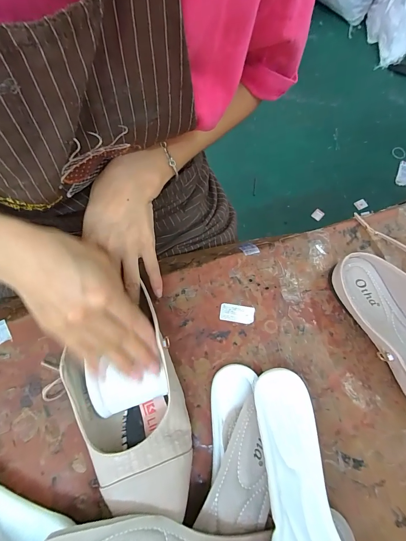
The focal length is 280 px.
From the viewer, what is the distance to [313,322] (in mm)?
332

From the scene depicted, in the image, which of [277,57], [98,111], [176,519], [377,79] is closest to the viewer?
[98,111]

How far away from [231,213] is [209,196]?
0.054 m

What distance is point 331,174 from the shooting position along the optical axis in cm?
127.8

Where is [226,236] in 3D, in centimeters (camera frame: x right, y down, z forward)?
(3.7, -5.3, 44.1)

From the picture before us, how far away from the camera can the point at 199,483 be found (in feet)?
0.902

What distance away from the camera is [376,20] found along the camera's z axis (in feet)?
5.164

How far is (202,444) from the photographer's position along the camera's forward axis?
0.933 ft

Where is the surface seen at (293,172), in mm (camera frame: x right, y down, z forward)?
(409, -444, 1259)

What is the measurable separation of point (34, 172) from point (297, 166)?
1276 millimetres

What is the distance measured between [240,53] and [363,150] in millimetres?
1430

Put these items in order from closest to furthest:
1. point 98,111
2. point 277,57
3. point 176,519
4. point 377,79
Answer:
point 98,111, point 176,519, point 277,57, point 377,79

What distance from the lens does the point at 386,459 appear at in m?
0.286

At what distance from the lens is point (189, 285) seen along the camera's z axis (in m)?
0.340

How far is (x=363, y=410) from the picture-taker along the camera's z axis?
11.82 inches

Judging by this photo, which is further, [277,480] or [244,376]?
[244,376]

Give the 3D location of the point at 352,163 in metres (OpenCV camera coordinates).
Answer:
(0.698, -0.498, 1.301)

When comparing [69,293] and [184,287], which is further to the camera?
[184,287]

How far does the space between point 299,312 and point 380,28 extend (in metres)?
2.052

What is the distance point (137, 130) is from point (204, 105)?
0.214ft

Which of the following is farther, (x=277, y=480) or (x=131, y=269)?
(x=131, y=269)

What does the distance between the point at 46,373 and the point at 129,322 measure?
13.2 cm

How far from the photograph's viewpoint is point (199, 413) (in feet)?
0.971
